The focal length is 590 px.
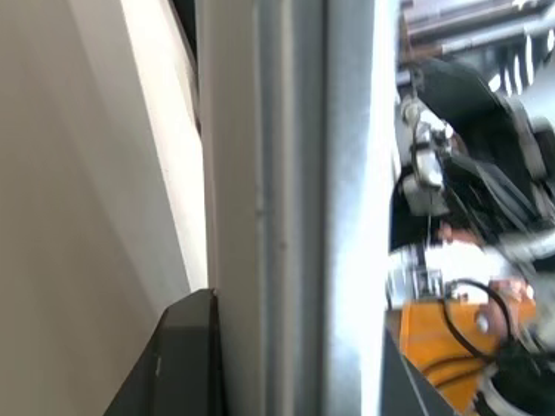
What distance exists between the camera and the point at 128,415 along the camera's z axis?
63 millimetres

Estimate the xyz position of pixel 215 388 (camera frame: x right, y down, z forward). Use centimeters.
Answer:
(-0.7, 2.1, 6.5)

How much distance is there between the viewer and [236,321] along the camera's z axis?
0.195 feet

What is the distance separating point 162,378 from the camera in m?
0.066

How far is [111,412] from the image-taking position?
0.064 meters

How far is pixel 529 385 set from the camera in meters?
0.433

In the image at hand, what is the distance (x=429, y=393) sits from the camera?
0.073 metres

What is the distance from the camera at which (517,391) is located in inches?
17.24

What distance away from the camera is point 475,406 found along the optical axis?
0.465m

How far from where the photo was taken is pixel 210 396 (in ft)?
0.212
